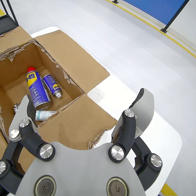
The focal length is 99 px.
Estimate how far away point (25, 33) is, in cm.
40.0
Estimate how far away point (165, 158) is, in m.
0.38
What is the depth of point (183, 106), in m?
1.26
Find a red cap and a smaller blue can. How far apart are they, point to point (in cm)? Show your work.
Red cap: pixel (31, 69), depth ≈ 44.3 cm
Smaller blue can: pixel (52, 86), depth ≈ 42.1 cm
Gap in the image plane ≈ 12.6 cm
Depth gap = 44.3 - 42.1 = 2.2 cm
Total distance = √(gap in the image plane² + depth gap²) = √(12.6² + 2.2²) = 12.8 cm
